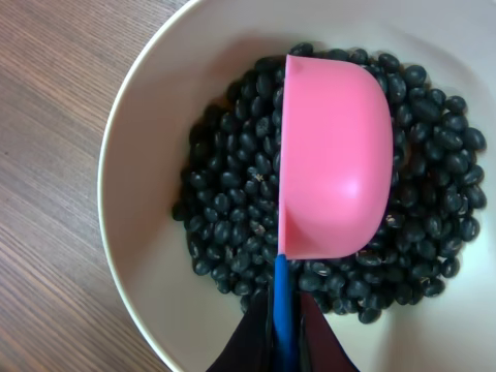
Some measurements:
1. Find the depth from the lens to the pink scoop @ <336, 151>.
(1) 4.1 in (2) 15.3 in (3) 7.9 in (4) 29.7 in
(1)
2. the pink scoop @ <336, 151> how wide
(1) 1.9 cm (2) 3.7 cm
(2)
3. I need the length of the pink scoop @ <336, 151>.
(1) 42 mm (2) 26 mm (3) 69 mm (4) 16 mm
(3)
